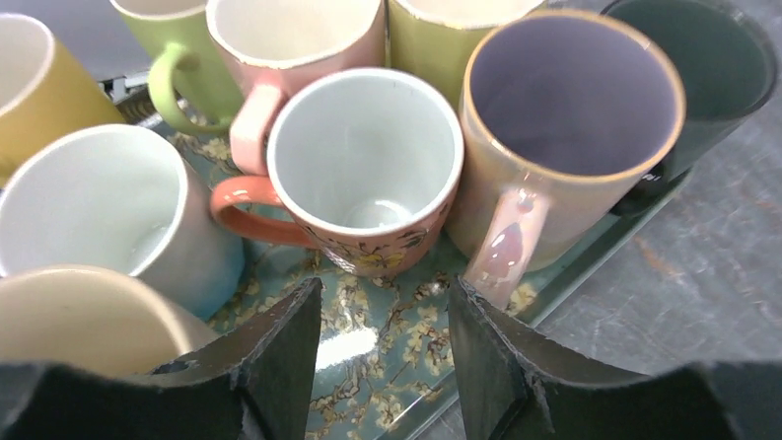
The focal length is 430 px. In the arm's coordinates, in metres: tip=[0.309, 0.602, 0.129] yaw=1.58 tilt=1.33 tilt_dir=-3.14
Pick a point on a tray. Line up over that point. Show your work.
Tray: pixel (386, 389)
Where the gripper would land: (385, 345)
Offset right in the image ≈ 0.001 m
Offset up in the image ≈ -0.023 m
Image right, in the arm's axes = (cos(yaw), sin(yaw)) = (cos(1.58), sin(1.58)) = (-0.009, 1.000)
Image up, in the arm's axes = (-sin(yaw), cos(yaw)) = (-1.000, -0.009)
Move = offset right · image right + offset up · image up = 0.001 · (-0.009, 1.000) + (-0.023) · (-1.000, -0.009) = (0.023, 0.001) m
Goal = tip + move = (0.309, 0.602) + (0.023, 0.001) = (0.332, 0.603) m
Length of the move = √(0.023² + 0.001²) = 0.023 m
Already lined up (within 0.02 m)? 0.023 ≥ 0.02, so no
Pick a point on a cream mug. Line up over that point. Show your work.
Cream mug: pixel (574, 106)
Where the gripper would land: (385, 345)
Offset right in the image ≈ 0.096 m
Offset up in the image ≈ 0.102 m
Image right, in the arm's axes = (cos(yaw), sin(yaw)) = (cos(1.58), sin(1.58)) = (-0.009, 1.000)
Image up, in the arm's axes = (-sin(yaw), cos(yaw)) = (-1.000, -0.009)
Move = offset right · image right + offset up · image up = 0.096 · (-0.009, 1.000) + 0.102 · (-1.000, -0.009) = (-0.103, 0.095) m
Goal = tip + move = (0.309, 0.602) + (-0.103, 0.095) = (0.206, 0.697) m
Length of the move = √((-0.103)² + 0.095²) = 0.140 m
Already lined up (within 0.02 m)? 0.140 ≥ 0.02, so no
